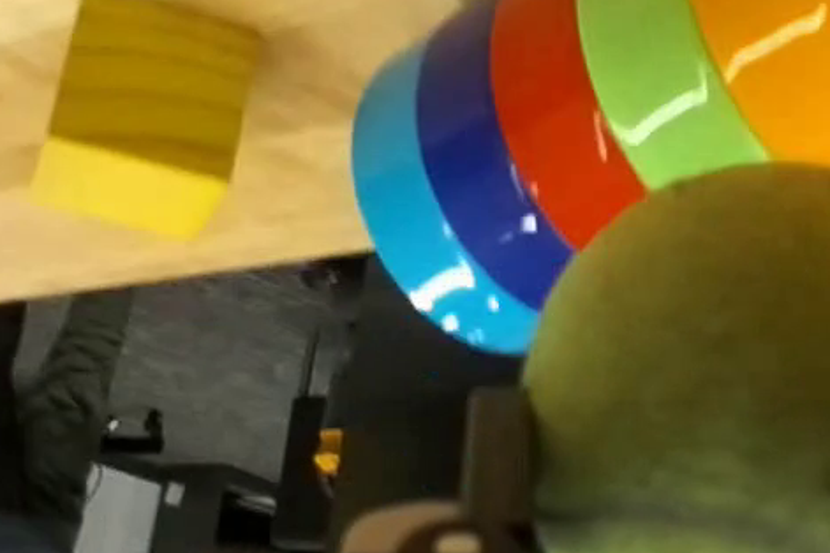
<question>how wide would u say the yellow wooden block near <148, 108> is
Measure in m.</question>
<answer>0.050 m</answer>
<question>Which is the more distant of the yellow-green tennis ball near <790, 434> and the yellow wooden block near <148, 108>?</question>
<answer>the yellow wooden block</answer>
